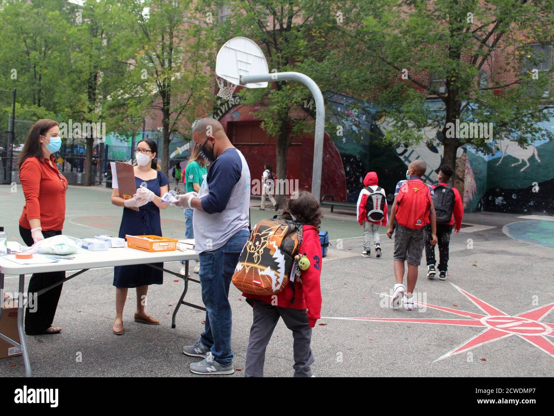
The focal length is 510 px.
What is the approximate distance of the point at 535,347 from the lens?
17.4 ft

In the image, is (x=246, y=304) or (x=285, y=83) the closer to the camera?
(x=246, y=304)

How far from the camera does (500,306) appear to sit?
22.8 ft

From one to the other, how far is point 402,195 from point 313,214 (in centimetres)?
330

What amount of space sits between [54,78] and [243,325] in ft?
89.9

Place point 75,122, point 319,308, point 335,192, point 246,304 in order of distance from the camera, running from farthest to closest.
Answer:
point 75,122, point 335,192, point 246,304, point 319,308

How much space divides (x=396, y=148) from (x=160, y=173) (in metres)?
19.3

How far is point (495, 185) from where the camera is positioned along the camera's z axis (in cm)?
2285

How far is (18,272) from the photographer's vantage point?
359cm

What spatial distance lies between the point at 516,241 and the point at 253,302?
40.8ft

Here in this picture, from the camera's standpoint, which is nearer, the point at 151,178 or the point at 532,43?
the point at 151,178

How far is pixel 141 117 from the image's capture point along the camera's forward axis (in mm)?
25208

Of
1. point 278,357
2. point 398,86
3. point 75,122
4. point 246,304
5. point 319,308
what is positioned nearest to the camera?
point 319,308

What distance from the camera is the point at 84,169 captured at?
107 feet

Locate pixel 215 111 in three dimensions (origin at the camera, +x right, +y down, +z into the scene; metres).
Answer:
(-3.21, -5.07, 26.49)

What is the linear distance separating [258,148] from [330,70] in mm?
9126

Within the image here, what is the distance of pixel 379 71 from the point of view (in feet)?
55.7

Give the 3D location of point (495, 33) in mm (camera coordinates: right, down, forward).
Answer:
(7311, -5847, 16966)

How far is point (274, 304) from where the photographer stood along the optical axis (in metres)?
3.58

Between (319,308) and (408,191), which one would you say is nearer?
(319,308)

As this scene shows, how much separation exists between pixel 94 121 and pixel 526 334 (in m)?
25.4

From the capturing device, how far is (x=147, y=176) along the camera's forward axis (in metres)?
5.38
